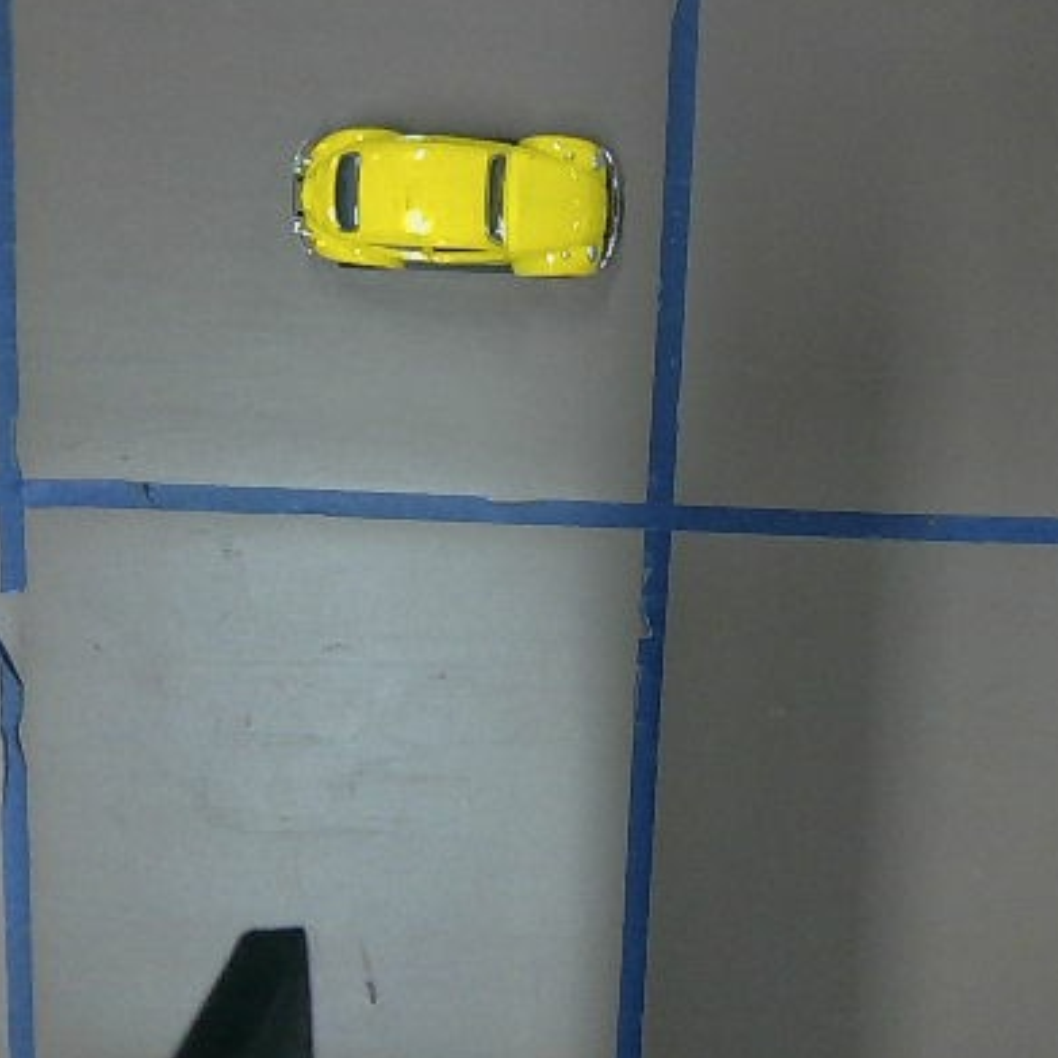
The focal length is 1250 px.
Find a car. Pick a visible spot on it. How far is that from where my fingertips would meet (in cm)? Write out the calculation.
Where the fingertips would meet: pixel (683, 961), depth ≈ 16.0 cm
Car: pixel (382, 196), depth ≈ 42.1 cm
Forward = object depth - fingertip depth = 42.1 - 16.0 = 26.1 cm
Right of the fingertips ≈ -8.1 cm
Down from the fingertips ≈ -16.3 cm
Total distance = sqrt(forward^2 + right^2 + down^2) = sqrt(26.1^2 + (-8.1)^2 + (-16.3)^2) = 31.8 cm
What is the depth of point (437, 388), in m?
0.463
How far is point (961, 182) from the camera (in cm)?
45.2
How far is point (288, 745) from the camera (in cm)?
48.3
